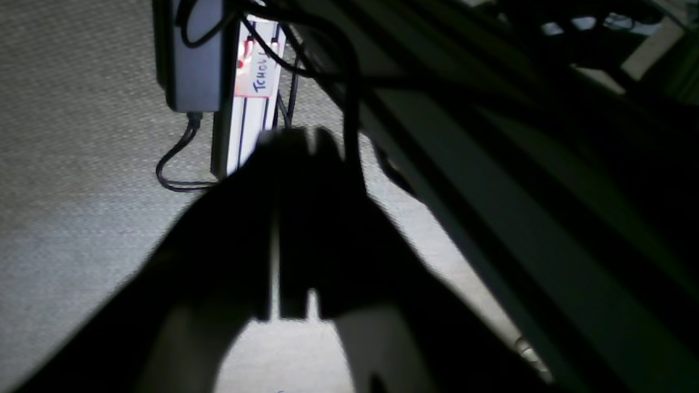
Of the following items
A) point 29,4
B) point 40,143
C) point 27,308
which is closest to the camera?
point 29,4

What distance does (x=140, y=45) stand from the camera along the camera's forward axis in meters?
0.560

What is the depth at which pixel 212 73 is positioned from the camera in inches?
21.20

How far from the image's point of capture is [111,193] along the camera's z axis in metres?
0.679

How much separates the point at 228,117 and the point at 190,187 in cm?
19.3

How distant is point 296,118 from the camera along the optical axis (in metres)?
0.686

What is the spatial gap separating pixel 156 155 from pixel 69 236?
0.224 m

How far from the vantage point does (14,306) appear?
748 mm

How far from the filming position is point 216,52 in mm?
521

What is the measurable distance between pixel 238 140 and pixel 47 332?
2.010 ft

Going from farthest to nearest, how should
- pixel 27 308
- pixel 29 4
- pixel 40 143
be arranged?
1. pixel 27 308
2. pixel 40 143
3. pixel 29 4

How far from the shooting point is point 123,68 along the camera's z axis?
569 millimetres

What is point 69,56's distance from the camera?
1.760 ft

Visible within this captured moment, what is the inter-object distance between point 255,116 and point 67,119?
0.273m

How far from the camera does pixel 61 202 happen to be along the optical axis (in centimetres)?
65.7

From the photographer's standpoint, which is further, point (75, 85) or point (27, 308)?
point (27, 308)

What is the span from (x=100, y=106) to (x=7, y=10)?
0.154 m

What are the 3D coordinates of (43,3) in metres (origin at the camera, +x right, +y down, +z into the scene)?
(-0.371, -0.235, 0.492)

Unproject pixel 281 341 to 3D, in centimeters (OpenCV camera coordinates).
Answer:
(-17.8, 37.6, 111.6)

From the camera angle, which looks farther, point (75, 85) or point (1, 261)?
point (1, 261)

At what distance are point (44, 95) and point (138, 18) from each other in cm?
17.1

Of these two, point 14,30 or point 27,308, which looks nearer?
point 14,30

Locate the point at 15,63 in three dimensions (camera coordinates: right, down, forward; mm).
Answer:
(-429, -172, 517)
